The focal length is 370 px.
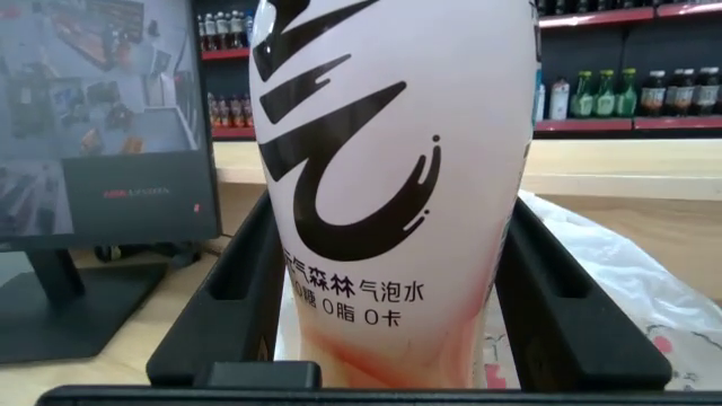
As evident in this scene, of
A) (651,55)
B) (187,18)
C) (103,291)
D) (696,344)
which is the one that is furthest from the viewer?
(651,55)

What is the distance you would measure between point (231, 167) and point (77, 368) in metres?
0.27

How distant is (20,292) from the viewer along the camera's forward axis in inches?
20.63

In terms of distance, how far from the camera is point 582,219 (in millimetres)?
276

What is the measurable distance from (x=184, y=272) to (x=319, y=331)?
20.95 inches

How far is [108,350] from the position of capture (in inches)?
16.50

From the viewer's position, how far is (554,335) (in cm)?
7.5

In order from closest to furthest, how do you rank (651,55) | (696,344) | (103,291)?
1. (696,344)
2. (103,291)
3. (651,55)

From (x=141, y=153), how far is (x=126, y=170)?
0.03 metres

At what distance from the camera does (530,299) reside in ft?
0.29

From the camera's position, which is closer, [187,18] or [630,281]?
[630,281]

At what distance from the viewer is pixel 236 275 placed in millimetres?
92

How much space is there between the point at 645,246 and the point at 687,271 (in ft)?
0.17

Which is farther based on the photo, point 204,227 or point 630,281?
point 204,227

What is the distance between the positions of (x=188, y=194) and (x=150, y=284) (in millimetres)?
179

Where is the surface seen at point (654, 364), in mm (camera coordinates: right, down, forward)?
(53, 29, 65)

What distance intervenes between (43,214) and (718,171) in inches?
26.71

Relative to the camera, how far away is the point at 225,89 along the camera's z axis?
6.404ft

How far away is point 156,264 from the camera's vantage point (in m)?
0.56

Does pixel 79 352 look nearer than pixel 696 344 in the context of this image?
No

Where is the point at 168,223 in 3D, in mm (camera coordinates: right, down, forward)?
(-221, 24, 427)

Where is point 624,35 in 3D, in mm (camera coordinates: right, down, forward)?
(1131, -716, 1556)

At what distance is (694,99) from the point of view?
142.8cm
